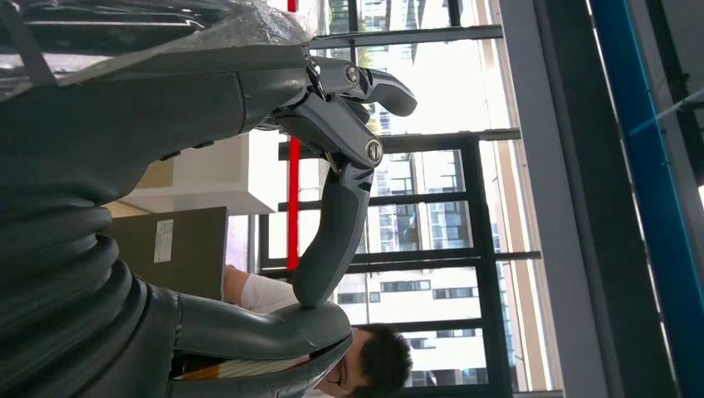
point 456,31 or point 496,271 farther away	Point 456,31
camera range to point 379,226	10.3 ft
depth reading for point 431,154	10.5 ft
